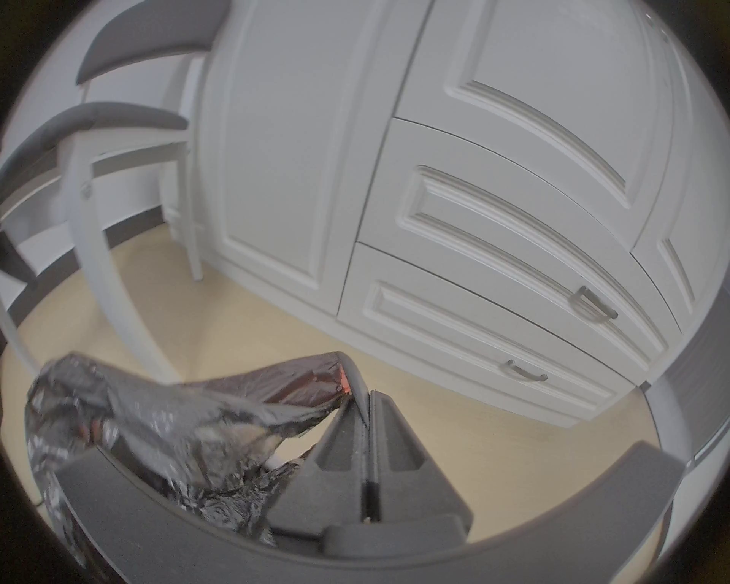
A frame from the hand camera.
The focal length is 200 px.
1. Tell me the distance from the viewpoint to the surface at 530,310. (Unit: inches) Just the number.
10.0
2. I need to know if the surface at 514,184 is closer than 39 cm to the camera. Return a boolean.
True
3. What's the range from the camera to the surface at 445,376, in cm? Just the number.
40.6
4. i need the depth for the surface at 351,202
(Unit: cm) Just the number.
27.5
